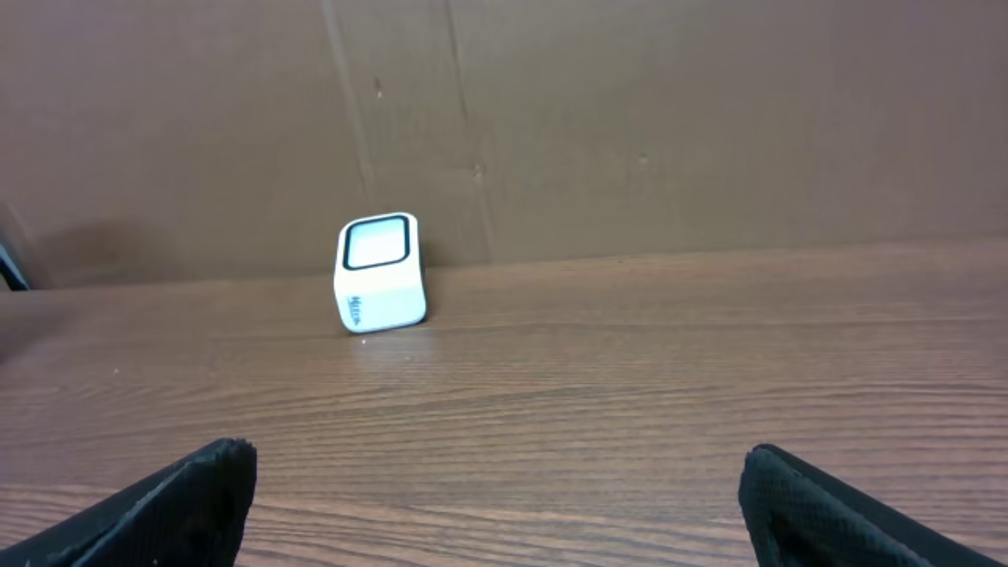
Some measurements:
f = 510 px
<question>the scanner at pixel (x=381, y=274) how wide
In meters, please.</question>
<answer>approximately 0.095 m</answer>
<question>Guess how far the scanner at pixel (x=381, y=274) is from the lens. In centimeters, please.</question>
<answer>approximately 53.9 cm</answer>
